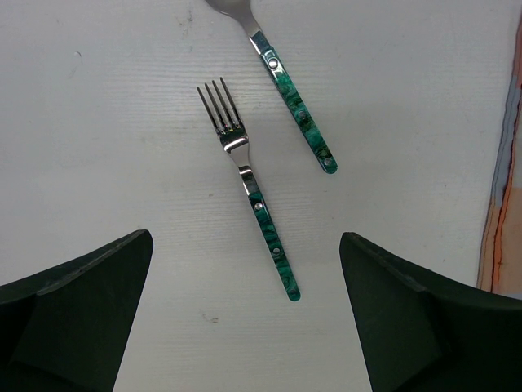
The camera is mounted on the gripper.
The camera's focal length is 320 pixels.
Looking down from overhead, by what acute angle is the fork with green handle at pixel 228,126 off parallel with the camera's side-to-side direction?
67 deg

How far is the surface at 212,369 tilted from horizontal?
0 deg

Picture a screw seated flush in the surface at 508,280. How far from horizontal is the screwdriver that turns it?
90 deg

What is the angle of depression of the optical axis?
76 deg

